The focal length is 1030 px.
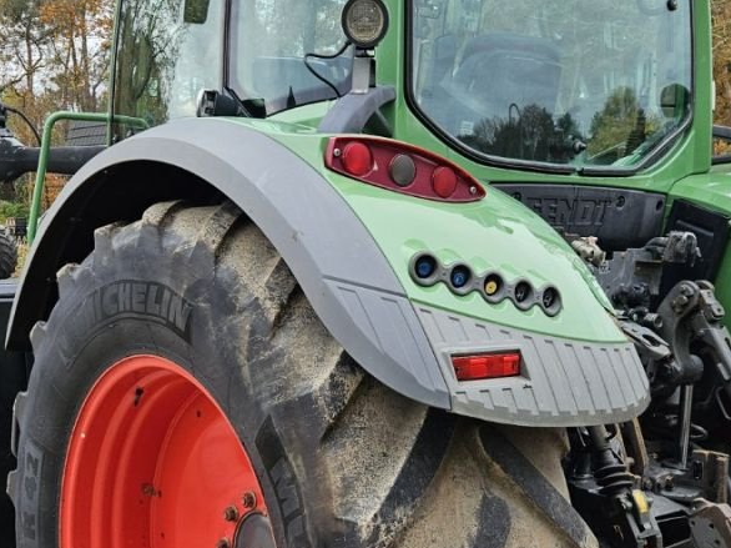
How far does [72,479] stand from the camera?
2.20m

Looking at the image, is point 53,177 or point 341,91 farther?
point 53,177

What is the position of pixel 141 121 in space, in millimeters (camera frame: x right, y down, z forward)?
(-635, -430, 2946)

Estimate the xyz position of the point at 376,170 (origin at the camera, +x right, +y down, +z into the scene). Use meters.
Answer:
(0.02, -0.18, 1.79)

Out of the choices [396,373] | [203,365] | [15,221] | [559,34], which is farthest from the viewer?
[15,221]

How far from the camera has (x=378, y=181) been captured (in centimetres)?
179

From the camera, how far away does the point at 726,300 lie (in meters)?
2.54

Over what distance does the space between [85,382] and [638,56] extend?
1.67 metres

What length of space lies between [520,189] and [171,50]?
1050 millimetres

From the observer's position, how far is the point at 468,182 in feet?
6.15

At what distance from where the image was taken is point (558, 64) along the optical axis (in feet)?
8.45

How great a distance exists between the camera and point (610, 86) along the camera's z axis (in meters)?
2.71

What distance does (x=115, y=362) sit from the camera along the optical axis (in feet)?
6.65

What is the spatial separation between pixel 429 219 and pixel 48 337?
0.96 meters

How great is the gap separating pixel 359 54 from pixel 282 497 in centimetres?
98

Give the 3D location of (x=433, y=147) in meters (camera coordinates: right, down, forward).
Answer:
(0.15, -0.28, 2.31)

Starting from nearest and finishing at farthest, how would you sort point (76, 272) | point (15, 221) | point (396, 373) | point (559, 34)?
point (396, 373) < point (76, 272) < point (559, 34) < point (15, 221)

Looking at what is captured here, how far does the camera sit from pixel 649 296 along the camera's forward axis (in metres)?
2.59

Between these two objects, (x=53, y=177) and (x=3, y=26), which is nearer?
(x=53, y=177)

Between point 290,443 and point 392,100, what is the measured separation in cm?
92

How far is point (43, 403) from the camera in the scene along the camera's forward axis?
7.19ft

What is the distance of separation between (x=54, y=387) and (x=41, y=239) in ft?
1.37
